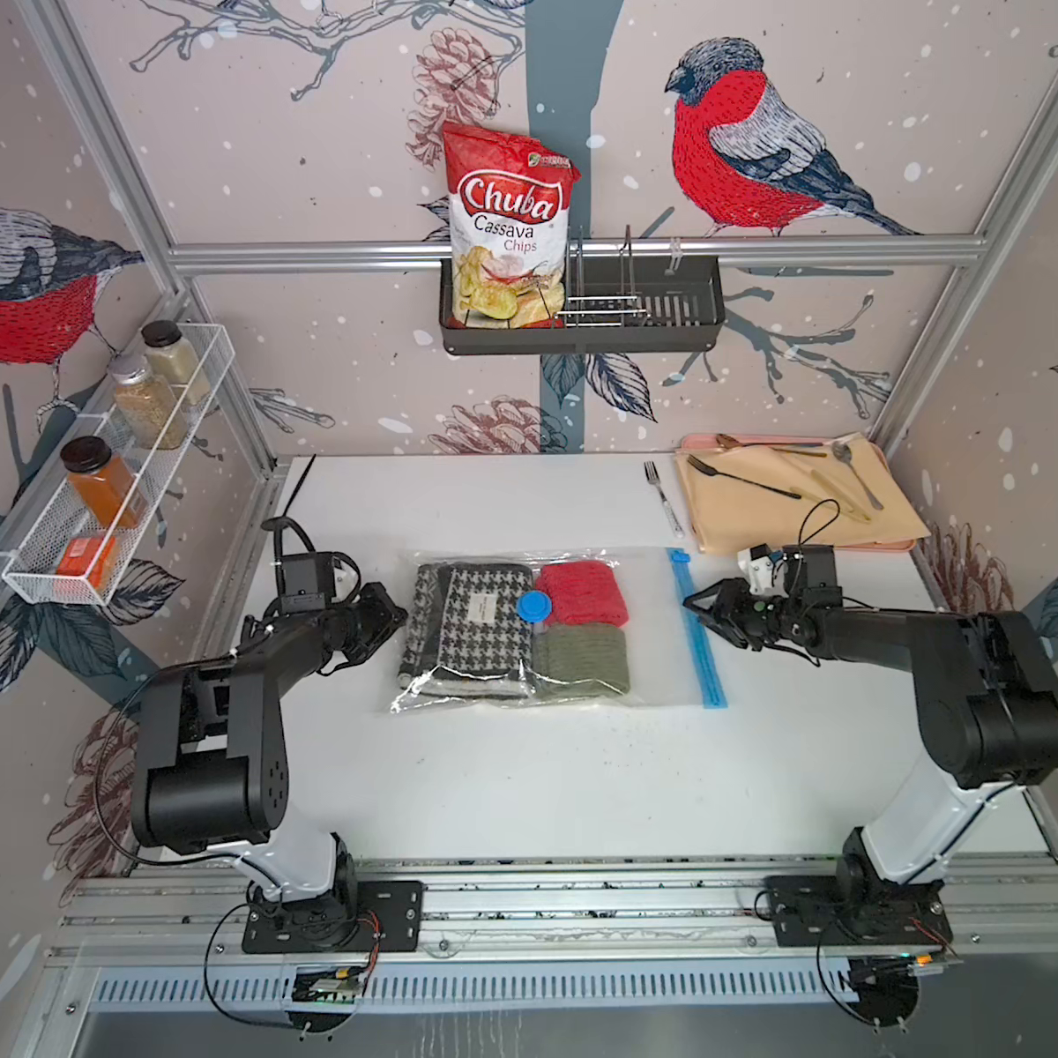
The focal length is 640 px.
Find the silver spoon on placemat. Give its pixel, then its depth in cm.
(841, 450), 123.0 cm
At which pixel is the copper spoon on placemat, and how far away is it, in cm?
(725, 442), 124.1 cm
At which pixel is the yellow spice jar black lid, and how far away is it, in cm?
(169, 357), 81.9 cm
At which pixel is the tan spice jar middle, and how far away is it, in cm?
(145, 401), 76.1 cm
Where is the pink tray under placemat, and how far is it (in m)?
(687, 443), 1.267 m
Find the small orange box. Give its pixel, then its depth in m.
(83, 557), 0.682 m
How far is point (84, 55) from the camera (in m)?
0.767
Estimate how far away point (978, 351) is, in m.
1.017
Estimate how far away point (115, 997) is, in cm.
70.5
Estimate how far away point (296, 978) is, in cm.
71.7
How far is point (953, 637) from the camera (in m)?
0.527
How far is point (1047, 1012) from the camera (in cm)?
69.7
